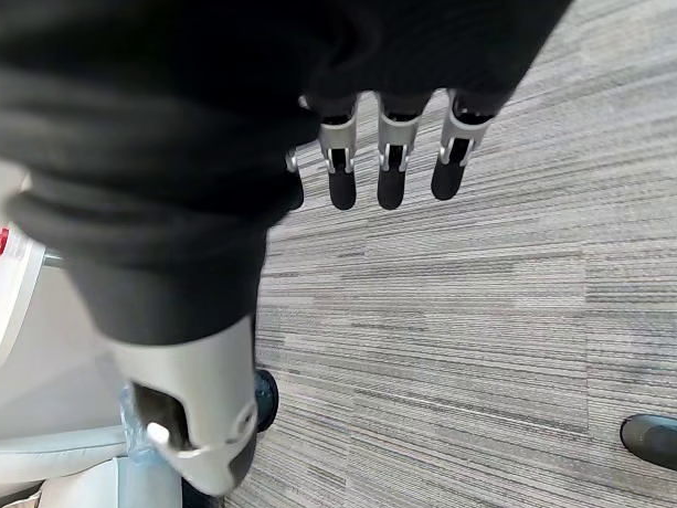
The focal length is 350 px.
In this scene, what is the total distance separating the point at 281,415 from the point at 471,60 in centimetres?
95.8

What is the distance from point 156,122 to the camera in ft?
0.142

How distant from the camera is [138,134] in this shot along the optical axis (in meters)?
0.044

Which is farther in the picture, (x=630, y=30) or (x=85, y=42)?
(x=630, y=30)

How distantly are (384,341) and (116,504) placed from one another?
72.7 centimetres

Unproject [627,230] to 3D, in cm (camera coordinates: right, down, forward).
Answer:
(43.4, -3.5, 54.3)

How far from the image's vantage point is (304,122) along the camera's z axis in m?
0.062

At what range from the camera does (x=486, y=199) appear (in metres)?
0.682

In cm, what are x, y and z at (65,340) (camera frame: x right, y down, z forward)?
(-98.8, 31.4, 121.6)

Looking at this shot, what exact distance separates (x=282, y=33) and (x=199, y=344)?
0.049 meters

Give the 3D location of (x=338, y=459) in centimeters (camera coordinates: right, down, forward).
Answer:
(0.0, 46.3, 76.2)

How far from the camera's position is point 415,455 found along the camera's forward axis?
26.11 inches

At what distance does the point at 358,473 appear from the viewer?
0.727 metres

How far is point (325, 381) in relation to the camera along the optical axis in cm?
83.0

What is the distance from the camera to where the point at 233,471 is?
82 millimetres

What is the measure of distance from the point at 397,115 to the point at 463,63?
5.6cm

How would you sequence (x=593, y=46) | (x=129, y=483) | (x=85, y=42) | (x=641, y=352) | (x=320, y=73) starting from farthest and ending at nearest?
(x=129, y=483) > (x=593, y=46) > (x=641, y=352) > (x=320, y=73) > (x=85, y=42)

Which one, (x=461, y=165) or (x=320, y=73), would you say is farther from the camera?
(x=461, y=165)

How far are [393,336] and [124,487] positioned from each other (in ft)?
2.420

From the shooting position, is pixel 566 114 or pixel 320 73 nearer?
pixel 320 73

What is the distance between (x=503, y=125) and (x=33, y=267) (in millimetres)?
944

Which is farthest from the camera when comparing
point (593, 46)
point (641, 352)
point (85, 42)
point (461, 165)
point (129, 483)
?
point (129, 483)

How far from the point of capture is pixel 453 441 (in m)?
0.629
